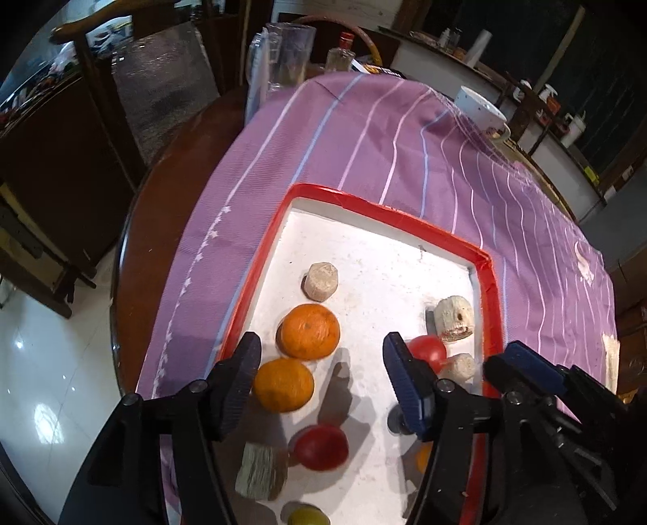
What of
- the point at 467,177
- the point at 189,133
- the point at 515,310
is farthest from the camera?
the point at 467,177

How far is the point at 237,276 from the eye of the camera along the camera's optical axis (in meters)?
0.176

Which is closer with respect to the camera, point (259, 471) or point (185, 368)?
point (259, 471)

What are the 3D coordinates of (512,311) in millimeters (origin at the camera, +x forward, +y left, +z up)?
(216, -212, -44)

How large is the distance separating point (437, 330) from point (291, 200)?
15.8cm

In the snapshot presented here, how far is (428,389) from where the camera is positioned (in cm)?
7.3

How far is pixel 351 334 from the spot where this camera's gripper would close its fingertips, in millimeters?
49

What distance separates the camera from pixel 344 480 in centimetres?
12.4

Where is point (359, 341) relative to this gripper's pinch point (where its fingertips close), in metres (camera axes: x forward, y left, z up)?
(0.042, -0.027, -0.016)

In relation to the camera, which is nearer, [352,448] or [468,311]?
[352,448]

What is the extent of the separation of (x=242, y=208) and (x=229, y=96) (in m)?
0.324

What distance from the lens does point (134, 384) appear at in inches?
5.68

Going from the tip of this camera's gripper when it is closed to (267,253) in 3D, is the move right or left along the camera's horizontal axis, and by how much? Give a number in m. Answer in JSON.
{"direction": "left", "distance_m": 0.038}

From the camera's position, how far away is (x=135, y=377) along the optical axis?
14.7cm

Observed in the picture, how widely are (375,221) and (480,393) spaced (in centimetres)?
17.9

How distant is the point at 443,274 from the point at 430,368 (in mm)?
153

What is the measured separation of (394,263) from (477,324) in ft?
0.333

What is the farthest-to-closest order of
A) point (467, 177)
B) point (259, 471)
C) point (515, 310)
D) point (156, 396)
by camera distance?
point (467, 177) → point (515, 310) → point (156, 396) → point (259, 471)

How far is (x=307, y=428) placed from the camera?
12.5cm

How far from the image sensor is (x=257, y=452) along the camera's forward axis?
0.109 m

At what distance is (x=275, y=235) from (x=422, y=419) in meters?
0.153

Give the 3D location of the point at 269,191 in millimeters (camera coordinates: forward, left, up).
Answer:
(203, 46, 69)

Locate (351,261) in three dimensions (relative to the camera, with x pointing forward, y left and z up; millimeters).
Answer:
(200, -23, 8)

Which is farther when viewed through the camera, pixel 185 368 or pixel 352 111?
pixel 352 111

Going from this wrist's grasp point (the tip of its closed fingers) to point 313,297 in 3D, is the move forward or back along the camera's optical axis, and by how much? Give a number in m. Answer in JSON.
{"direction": "forward", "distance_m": 0.044}

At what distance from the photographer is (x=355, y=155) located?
226 mm

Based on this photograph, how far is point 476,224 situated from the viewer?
25.4 cm
